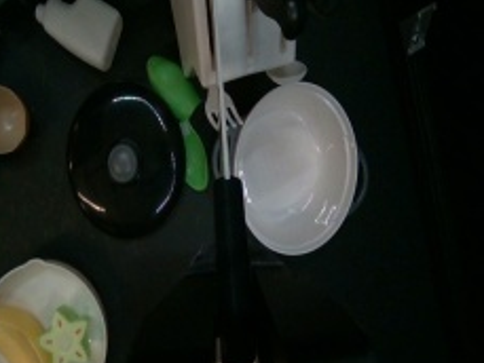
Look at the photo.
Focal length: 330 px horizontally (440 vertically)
[request] Between the white bowl seen at (296, 155) and the black round lid seen at (125, 157), what's closest to the camera?
[reply] black round lid
[request] Would you mind estimating how wide the black round lid seen at (125, 157) is (inches)? Digits only.
[reply] 4.2
